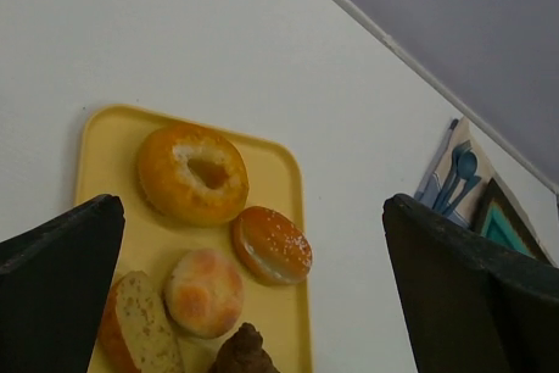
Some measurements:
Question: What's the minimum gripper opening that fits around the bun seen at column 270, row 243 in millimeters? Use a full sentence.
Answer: The physical width of the bun seen at column 270, row 243 comes out to 55 millimetres.

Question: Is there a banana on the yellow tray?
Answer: No, no banana is visible.

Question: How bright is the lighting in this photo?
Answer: The lighting is rather dim and soft, giving the white surface a greyish look.

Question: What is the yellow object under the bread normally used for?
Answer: It is a tray, normally used for holding, serving or carrying food and other items.

